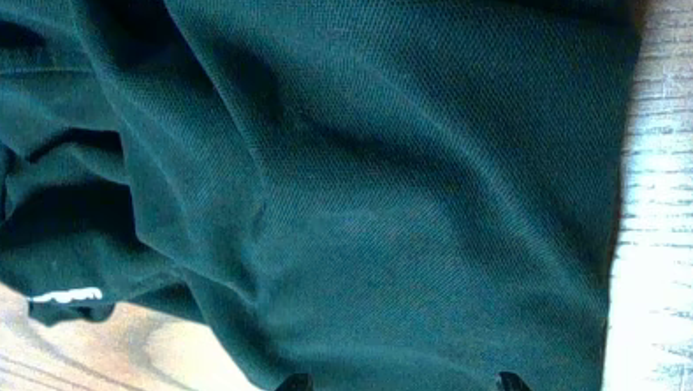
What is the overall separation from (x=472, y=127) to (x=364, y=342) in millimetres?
91

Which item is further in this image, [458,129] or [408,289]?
[408,289]

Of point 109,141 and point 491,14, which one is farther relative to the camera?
point 109,141

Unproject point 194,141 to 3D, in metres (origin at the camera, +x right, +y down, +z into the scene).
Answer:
(-0.045, -0.016, 0.176)

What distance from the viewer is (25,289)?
26.9 cm

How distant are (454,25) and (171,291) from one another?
18.9 centimetres

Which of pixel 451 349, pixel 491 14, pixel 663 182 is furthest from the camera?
pixel 451 349

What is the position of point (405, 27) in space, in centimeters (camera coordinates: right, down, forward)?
(1.4, -4.0, 13.6)

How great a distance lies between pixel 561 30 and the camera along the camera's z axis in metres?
0.132

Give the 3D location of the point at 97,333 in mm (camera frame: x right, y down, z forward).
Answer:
(-140, 79, 338)

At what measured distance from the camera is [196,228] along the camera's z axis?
196 mm

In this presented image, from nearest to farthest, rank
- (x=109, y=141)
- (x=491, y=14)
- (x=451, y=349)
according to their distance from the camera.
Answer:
(x=491, y=14) < (x=451, y=349) < (x=109, y=141)

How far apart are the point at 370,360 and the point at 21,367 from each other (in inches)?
12.02

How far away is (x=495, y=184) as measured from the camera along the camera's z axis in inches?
5.86

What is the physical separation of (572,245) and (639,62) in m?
0.053

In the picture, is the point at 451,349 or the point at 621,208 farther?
the point at 451,349

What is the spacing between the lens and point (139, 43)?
178 millimetres

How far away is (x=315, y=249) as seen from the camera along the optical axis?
0.182 m

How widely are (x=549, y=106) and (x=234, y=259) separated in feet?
0.384

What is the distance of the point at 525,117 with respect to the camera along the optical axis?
142 mm

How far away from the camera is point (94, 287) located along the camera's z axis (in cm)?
26.1

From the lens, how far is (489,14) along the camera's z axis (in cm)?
13.2

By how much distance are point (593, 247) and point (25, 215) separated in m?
0.241
